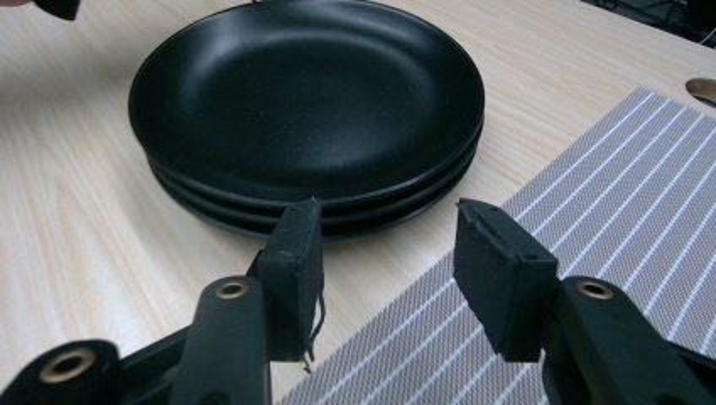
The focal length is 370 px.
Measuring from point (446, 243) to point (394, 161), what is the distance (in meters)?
0.058

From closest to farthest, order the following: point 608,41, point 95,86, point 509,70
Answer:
point 95,86 → point 509,70 → point 608,41

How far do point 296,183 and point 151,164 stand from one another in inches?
3.05

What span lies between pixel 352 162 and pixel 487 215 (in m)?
0.143

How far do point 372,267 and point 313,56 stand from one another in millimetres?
178

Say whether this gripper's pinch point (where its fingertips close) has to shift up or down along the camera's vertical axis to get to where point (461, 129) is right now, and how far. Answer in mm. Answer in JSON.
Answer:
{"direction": "up", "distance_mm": 50}

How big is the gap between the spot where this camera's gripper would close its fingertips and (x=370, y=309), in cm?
8.3

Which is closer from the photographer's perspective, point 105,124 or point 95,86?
point 105,124

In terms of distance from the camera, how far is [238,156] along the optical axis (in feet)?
0.728

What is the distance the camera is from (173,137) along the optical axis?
0.698ft

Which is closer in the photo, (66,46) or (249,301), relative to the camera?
(249,301)

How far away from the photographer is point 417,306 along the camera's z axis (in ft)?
0.598

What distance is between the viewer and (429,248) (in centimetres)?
20.4

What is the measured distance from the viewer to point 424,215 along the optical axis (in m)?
0.218

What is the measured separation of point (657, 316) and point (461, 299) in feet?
0.322

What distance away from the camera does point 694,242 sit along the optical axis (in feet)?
0.695

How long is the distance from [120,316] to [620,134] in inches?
13.44

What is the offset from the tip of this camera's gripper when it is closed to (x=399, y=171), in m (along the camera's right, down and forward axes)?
(0.014, -0.023, 0.086)

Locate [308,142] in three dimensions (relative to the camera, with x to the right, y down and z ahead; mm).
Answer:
(-32, -38, 236)

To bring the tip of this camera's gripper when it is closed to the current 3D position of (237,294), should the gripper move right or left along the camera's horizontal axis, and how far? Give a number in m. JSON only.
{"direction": "left", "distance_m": 0.031}

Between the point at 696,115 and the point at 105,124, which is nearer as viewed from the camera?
the point at 105,124

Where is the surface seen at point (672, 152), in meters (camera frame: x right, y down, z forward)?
(0.226, -0.035, 0.260)

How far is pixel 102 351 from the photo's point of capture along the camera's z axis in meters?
0.057

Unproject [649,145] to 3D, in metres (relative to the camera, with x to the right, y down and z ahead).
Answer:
(0.212, -0.041, 0.265)

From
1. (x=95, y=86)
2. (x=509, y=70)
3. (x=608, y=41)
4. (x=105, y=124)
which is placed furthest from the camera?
(x=608, y=41)

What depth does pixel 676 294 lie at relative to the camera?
191mm

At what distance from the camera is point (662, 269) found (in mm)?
200
